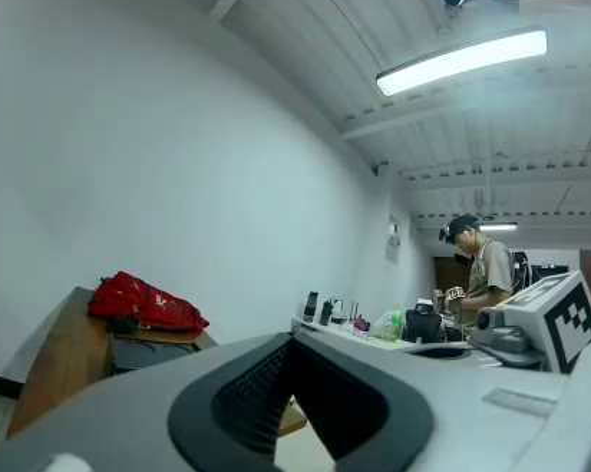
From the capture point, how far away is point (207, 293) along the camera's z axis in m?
1.226

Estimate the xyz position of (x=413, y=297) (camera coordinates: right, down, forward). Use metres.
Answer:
(2.520, 1.309, 4.249)

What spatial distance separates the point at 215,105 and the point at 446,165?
288.0 centimetres

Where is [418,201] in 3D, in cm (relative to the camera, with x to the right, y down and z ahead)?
(226.3, -62.6, 370.9)

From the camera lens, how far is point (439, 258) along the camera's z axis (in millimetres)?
5117

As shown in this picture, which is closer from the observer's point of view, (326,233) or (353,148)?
(326,233)

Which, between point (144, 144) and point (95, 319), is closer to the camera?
point (95, 319)

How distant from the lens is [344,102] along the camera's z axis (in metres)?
2.016

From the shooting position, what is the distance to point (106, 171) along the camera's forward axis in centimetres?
82.0

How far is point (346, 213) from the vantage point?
7.584ft

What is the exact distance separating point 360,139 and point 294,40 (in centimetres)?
142.3

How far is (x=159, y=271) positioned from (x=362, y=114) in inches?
92.85

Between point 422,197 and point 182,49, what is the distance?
3.886 m

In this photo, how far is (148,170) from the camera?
968 mm

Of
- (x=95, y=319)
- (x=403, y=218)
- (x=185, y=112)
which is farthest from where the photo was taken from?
(x=403, y=218)

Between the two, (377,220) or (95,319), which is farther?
(377,220)

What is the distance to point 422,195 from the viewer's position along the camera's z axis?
3451 mm

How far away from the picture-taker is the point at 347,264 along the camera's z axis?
7.672ft

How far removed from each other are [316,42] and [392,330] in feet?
7.675

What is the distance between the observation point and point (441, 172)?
8.976 feet

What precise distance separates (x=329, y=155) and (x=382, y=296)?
1.761m

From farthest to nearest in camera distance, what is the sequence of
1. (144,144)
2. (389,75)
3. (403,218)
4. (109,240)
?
(403,218) → (389,75) → (144,144) → (109,240)

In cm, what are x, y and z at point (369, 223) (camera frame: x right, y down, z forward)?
(94.0, -16.3, 269.3)
